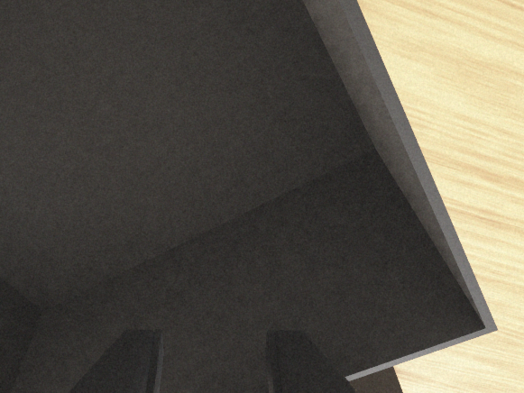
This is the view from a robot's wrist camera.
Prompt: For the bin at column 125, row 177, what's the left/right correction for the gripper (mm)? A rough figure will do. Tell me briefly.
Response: For the bin: 32 mm to the left.

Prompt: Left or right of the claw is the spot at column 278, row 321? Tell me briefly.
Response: Hmm, right.

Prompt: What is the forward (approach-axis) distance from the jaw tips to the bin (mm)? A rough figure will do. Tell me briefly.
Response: The bin: 72 mm.

